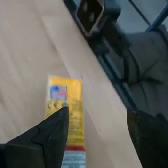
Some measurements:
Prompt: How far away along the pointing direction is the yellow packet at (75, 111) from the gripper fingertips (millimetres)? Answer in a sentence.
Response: Along the gripper's pointing direction, the yellow packet at (75, 111) lies ahead of the fingertips by 19 mm.

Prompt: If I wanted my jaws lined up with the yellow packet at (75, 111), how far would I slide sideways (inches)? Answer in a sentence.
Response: Measured sideways from the fingers, the position of the yellow packet at (75, 111) is 0.7 in to the left.

